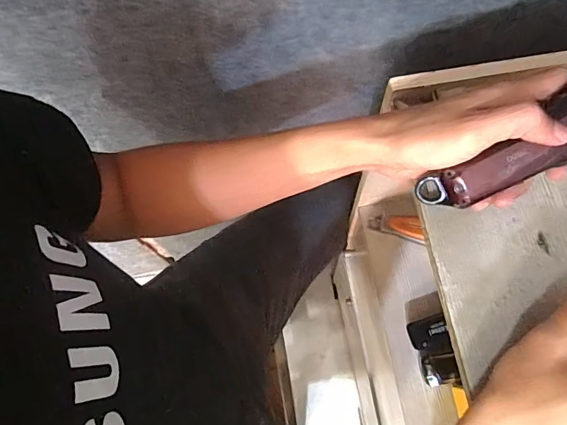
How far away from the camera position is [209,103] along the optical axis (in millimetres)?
522

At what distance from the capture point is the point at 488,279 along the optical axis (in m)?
0.321

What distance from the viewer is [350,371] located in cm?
114.5

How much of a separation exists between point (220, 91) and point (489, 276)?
0.349 m

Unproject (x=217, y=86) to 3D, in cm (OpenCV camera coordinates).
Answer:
(-7.5, -14.4, 49.7)

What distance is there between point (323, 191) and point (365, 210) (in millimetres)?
106

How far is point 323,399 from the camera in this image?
43.90 inches

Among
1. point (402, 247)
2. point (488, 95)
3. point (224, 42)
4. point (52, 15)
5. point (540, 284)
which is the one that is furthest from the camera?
point (402, 247)

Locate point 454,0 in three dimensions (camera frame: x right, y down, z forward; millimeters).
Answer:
(168, -209, 429)

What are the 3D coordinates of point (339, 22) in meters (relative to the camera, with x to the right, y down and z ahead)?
(0.056, -0.190, 0.434)

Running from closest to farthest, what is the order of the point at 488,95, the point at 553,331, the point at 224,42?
the point at 553,331 < the point at 488,95 < the point at 224,42

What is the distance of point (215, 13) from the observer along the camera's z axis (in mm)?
401

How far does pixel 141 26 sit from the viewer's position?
1.306 feet

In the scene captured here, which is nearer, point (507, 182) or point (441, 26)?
point (507, 182)

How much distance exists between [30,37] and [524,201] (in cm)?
44.5

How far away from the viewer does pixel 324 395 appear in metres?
1.120

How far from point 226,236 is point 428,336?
33.0cm

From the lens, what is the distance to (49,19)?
1.236 feet

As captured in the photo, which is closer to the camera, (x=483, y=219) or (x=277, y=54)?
(x=483, y=219)

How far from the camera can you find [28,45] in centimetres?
40.1

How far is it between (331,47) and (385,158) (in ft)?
0.679

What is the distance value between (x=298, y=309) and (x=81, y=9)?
96.9cm

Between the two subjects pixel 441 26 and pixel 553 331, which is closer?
pixel 553 331
